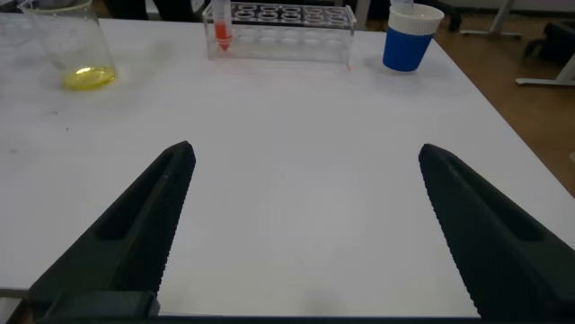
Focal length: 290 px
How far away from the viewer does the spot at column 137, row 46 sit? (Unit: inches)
20.8
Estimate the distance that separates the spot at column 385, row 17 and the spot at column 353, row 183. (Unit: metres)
3.127
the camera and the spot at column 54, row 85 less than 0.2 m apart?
no
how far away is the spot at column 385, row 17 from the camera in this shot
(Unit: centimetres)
289.0
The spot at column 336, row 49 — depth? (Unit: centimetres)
50.6
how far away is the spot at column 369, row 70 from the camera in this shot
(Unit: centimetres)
48.7
